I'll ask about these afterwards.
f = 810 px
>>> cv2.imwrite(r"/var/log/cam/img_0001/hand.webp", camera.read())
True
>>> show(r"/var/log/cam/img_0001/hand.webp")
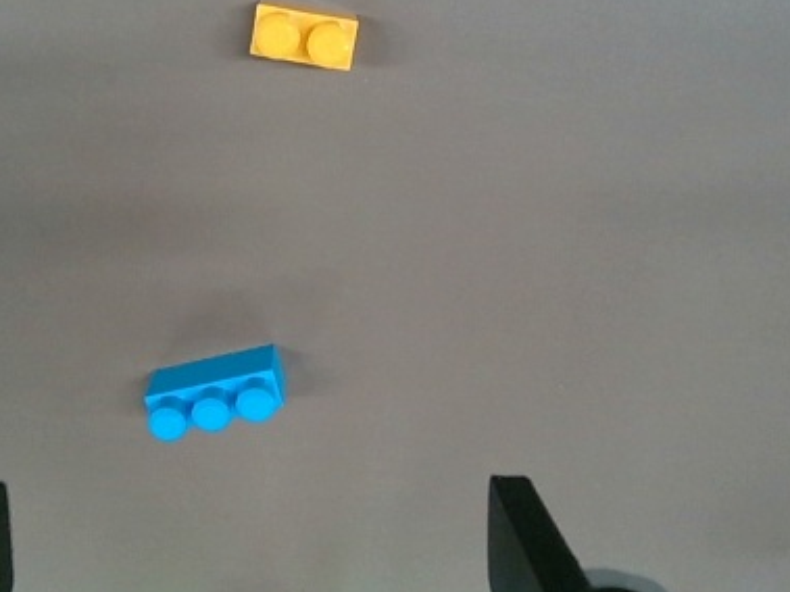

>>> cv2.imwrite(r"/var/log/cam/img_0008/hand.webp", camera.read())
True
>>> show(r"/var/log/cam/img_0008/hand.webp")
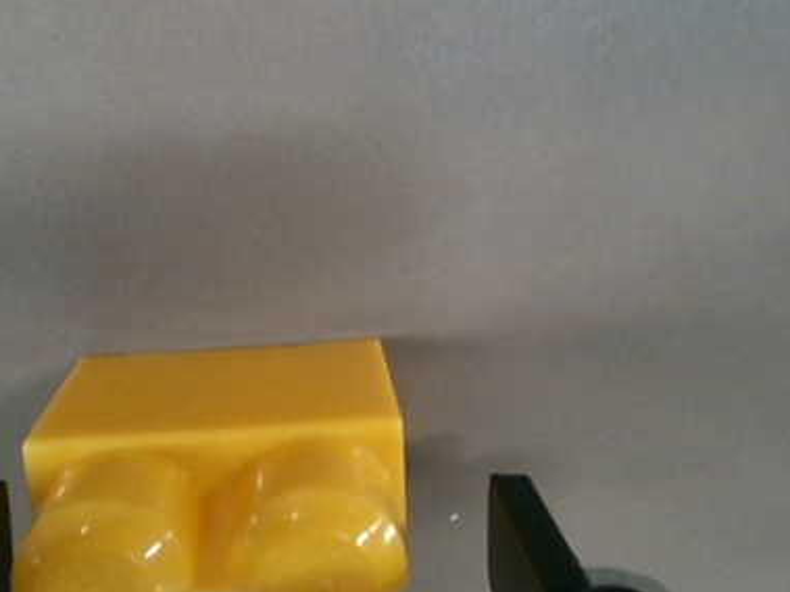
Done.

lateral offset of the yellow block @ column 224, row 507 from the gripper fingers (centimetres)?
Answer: 0.3 cm left.
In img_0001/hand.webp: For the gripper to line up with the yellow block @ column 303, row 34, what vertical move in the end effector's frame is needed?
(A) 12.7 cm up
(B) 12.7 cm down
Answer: (A)
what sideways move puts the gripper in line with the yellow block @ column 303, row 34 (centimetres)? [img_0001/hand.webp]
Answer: 0.9 cm right.
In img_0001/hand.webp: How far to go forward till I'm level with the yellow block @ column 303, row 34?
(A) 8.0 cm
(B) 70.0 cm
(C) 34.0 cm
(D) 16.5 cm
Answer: (C)
